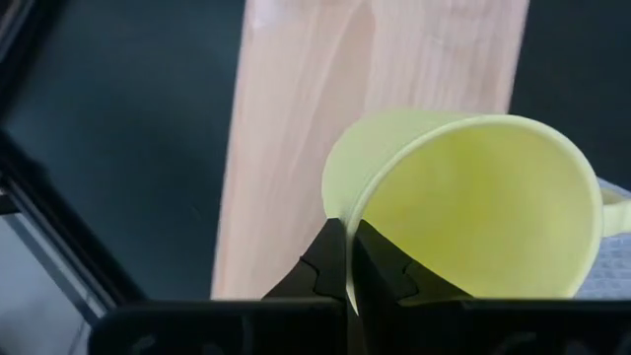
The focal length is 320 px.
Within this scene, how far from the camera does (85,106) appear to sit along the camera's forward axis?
36.6 cm

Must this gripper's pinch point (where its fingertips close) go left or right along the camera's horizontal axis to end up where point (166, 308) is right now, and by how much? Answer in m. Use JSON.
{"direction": "left", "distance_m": 0.027}

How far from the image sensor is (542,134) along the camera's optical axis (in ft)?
0.334

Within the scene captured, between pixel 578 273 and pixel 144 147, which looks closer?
pixel 578 273

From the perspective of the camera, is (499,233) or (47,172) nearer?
(499,233)

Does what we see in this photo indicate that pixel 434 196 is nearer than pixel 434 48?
Yes

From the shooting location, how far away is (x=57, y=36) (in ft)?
1.226

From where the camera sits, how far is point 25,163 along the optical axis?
1.287 ft

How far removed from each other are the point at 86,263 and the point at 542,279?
43.2 cm

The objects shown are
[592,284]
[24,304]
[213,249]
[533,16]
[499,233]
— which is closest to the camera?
[499,233]

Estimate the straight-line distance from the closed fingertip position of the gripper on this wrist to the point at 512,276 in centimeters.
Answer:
7.0

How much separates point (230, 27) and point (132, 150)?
171 millimetres

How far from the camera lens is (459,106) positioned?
220 mm

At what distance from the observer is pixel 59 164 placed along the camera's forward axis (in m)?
0.380

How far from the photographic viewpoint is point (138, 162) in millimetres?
348

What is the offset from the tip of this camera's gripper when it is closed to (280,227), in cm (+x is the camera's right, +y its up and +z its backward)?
(-4.0, -1.8, -14.6)

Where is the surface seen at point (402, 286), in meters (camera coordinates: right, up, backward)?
(0.017, -0.021, -0.062)

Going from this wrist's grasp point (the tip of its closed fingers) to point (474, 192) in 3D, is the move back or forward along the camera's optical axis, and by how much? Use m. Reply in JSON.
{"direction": "forward", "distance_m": 0.039}

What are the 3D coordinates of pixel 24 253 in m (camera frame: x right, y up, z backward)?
(-1.368, -0.340, -1.472)

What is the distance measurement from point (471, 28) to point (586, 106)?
110 mm

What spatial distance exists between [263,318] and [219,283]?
0.845 ft

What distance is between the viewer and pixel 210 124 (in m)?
0.321

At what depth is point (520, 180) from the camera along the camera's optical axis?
12.8 cm

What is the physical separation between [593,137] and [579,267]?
0.608ft

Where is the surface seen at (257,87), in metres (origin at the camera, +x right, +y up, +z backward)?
(-0.049, 0.076, -0.258)

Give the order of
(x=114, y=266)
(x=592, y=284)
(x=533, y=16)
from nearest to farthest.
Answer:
(x=592, y=284), (x=533, y=16), (x=114, y=266)

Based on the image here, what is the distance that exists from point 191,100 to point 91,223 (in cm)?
19.5
